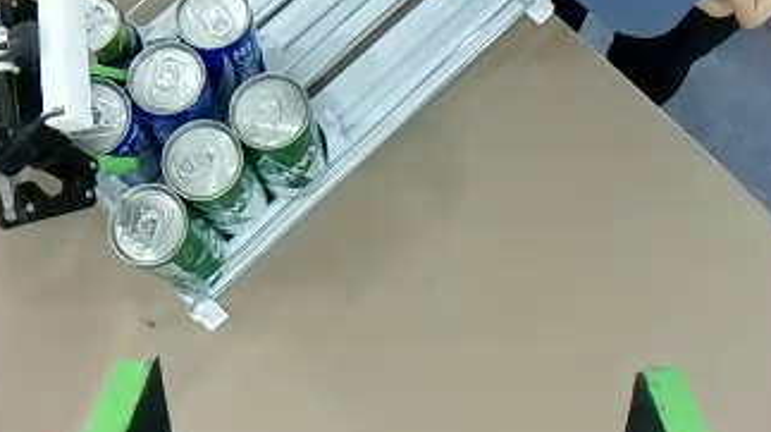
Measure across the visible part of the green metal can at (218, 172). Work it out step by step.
Physical span ≈ 4.7 cm
Endpoints: (189, 202), (243, 148)
Span in the image = √((243 − 189)² + (202 − 148)²) = 76 px
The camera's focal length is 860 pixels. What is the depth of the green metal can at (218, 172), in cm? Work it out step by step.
Distance from the camera = focal length × physical span / span in the image = 860 × 4.7 / 76 = 53.2 cm
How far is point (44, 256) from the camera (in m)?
0.66
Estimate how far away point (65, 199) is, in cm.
47.7
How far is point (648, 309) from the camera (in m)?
0.63
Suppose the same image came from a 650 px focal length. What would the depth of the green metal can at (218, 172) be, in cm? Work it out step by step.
Distance from the camera = focal length × physical span / span in the image = 650 × 4.7 / 76 = 40.2 cm
